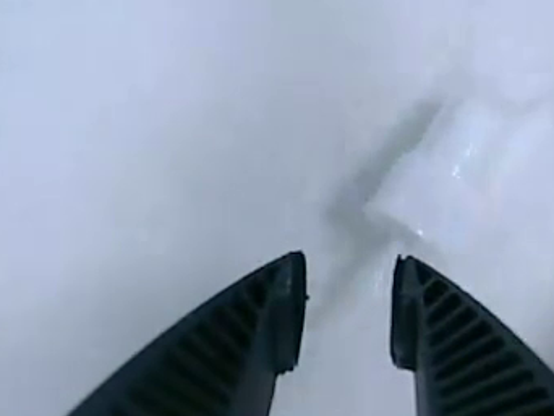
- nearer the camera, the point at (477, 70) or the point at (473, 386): the point at (473, 386)
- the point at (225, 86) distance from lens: 21 cm
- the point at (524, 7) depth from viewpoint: 20 cm
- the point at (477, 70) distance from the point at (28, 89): 13 cm
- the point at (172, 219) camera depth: 20 cm
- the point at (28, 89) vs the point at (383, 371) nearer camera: the point at (383, 371)
